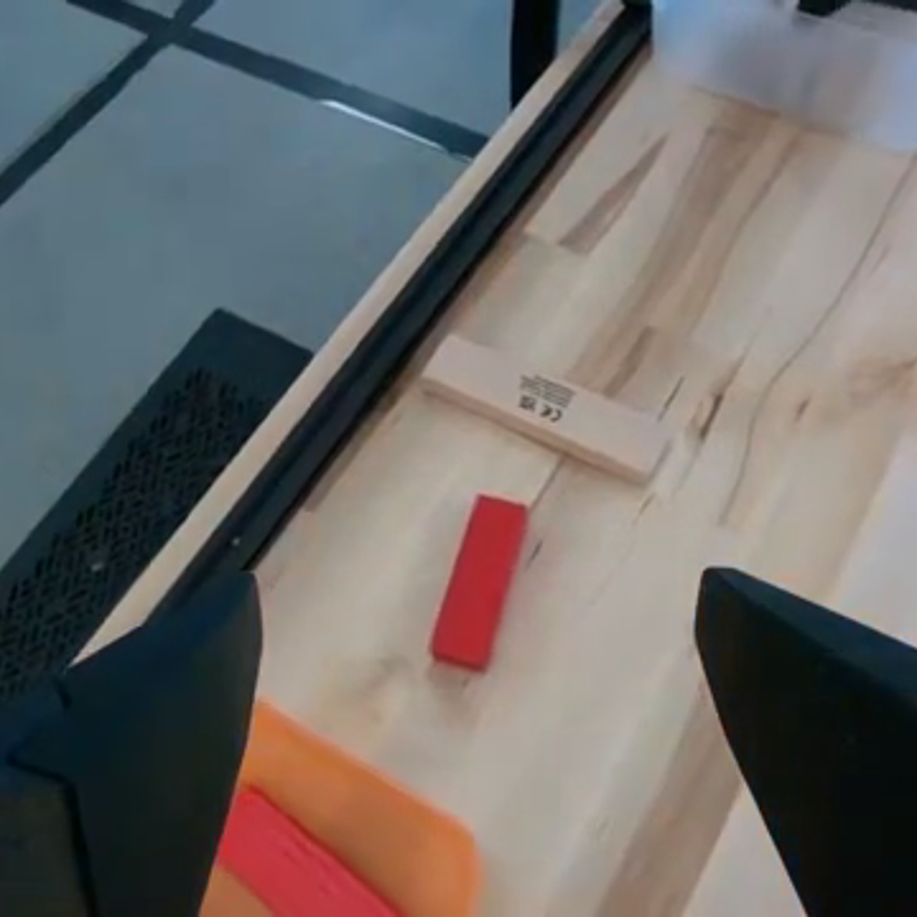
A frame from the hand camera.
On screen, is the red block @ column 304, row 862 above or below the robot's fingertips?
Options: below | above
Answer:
below
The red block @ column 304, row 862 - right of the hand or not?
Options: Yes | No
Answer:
No
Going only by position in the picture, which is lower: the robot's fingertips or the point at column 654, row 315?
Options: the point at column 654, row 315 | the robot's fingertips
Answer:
the robot's fingertips
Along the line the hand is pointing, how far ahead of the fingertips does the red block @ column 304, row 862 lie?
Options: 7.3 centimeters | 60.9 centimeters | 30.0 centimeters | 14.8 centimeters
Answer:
14.8 centimeters
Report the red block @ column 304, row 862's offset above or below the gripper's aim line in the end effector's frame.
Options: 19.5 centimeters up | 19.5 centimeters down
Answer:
19.5 centimeters down
